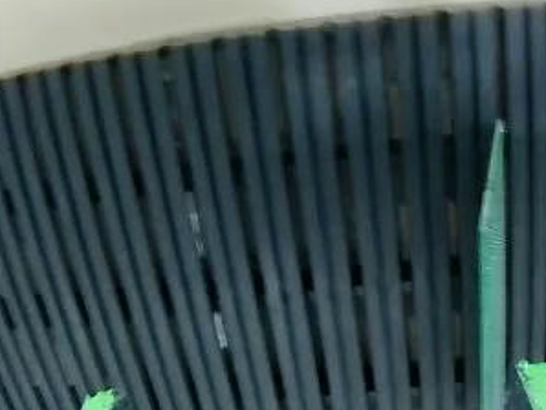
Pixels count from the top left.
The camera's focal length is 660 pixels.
The point at <59, 403> is at a depth of 24 cm.
Between the point at <261, 33> and the point at <510, 11>, the distance is 7 cm.
The distance between the lens and the point at <233, 167> is 20 cm.
The point at <63, 132> lies at roughly 20 cm from the camera.
From the lens, the point at <180, 57> is about 19 cm away.
Between the point at <63, 132> and the point at <85, 227>, the distance is 3 cm.
